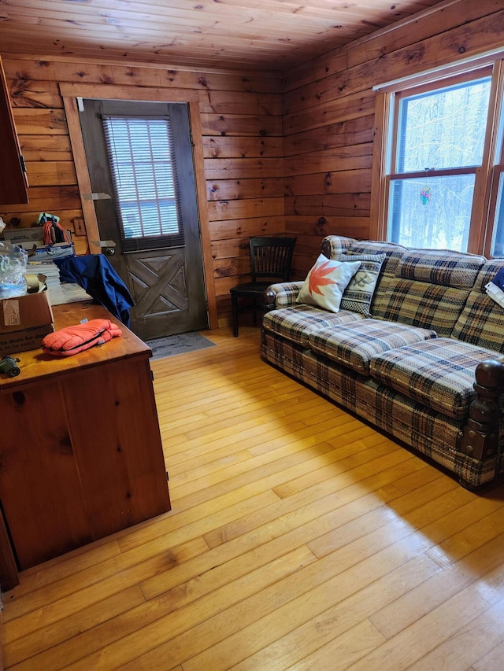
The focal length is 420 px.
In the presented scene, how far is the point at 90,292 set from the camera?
2857mm

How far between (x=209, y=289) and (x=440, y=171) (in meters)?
2.36

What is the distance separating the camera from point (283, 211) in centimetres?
462

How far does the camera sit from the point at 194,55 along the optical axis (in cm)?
351

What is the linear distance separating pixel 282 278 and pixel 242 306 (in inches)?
21.5

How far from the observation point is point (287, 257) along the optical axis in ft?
14.1

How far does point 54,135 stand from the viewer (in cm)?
341

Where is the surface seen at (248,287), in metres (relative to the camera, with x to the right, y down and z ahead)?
(-0.04, -0.48, 4.21)

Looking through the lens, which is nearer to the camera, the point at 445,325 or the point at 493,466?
the point at 493,466

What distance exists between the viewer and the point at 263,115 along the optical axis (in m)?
4.26

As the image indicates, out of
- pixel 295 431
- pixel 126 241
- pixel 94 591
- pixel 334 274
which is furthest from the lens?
pixel 126 241

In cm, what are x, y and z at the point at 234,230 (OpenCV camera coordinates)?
(-19, -110, 438)

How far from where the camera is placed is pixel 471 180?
110 inches

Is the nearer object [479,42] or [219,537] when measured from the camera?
[219,537]

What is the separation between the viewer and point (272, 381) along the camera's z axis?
10.6ft

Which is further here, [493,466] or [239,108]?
[239,108]

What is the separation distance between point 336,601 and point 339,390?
4.59ft

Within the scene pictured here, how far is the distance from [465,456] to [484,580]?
0.54 meters

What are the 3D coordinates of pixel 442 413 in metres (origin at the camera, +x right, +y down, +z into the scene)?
(0.91, 0.37, 2.01)

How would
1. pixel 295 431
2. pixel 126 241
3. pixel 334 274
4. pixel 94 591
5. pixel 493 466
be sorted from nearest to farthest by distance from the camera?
1. pixel 94 591
2. pixel 493 466
3. pixel 295 431
4. pixel 334 274
5. pixel 126 241

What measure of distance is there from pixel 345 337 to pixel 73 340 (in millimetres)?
1650

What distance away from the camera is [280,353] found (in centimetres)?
333

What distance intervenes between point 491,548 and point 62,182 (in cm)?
379
